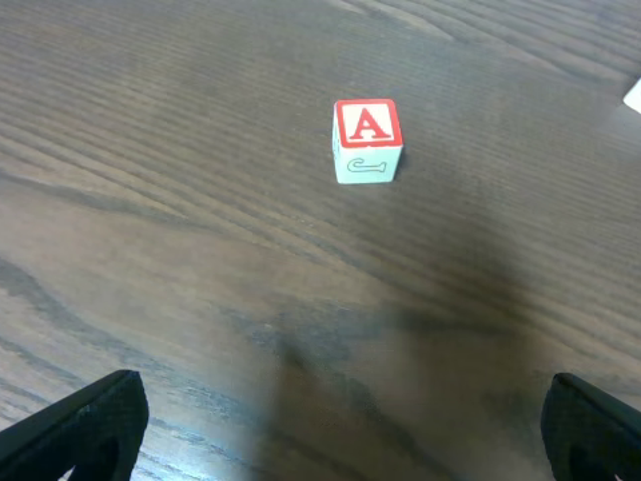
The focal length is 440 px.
Pick the nearer of pixel (413, 28) and pixel (569, 458).
Answer:
pixel (569, 458)
Tell me the distance from the viewpoint to pixel (39, 162). Use m. Leave out the unit.
Answer:
0.227
Pixel (347, 46) vs pixel (373, 409): how much deeper into the scene is the first? Use m. Leave out the unit.
Answer:
0.092
distance from camera to pixel (305, 394)? Use m. Leave out the unit.
Answer:
0.181
Less than 0.1 meters from the camera: is that where pixel (357, 338) is? (yes/no)
Answer:
No
How far off is pixel (357, 338) from pixel (347, 46)? Use m. Leave out the unit.
Answer:
0.184
